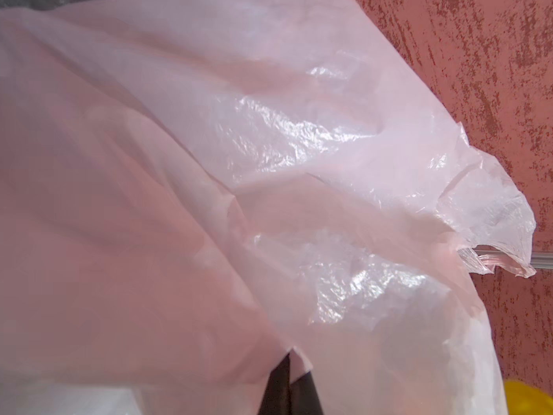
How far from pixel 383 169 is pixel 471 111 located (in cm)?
44.4

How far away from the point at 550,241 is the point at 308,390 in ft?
3.12

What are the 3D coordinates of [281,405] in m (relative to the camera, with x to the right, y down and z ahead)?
(0.001, 0.048, 0.068)

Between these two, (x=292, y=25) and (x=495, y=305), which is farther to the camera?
(x=495, y=305)

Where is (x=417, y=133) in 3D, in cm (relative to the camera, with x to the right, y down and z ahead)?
(9.9, -4.8, 18.2)

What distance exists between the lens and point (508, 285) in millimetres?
757

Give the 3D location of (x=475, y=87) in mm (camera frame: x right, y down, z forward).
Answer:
(346, -194, 448)

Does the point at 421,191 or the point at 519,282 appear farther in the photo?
the point at 519,282

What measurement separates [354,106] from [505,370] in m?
0.90

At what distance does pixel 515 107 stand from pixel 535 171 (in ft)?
0.57

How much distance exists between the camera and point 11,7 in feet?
0.48

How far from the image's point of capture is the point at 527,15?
0.35 meters

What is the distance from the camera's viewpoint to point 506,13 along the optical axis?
1.177 ft

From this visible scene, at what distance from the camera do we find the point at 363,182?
17.7cm

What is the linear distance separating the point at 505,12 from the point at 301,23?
1.356 feet

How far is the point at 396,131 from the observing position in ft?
0.56

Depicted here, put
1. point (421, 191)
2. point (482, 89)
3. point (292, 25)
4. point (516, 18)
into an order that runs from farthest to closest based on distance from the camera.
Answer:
point (482, 89), point (516, 18), point (421, 191), point (292, 25)

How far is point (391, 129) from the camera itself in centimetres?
16.9

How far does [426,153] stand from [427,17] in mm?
337

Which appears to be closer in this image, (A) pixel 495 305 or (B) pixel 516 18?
(B) pixel 516 18

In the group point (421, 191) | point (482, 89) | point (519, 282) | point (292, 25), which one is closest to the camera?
point (292, 25)

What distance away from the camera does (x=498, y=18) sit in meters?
0.37

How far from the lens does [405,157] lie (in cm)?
18.5
